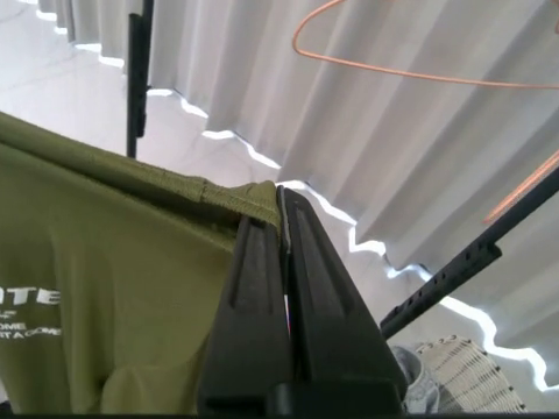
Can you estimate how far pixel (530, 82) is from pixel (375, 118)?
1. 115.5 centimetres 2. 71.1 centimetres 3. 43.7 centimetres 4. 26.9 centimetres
3

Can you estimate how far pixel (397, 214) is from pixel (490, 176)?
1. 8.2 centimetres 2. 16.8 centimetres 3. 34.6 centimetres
3

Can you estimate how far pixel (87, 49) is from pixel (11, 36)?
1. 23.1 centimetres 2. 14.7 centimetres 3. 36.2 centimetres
3

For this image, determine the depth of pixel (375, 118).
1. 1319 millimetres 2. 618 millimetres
1

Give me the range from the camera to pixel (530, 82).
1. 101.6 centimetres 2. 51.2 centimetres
1

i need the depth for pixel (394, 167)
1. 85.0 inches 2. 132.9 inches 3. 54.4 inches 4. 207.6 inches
3

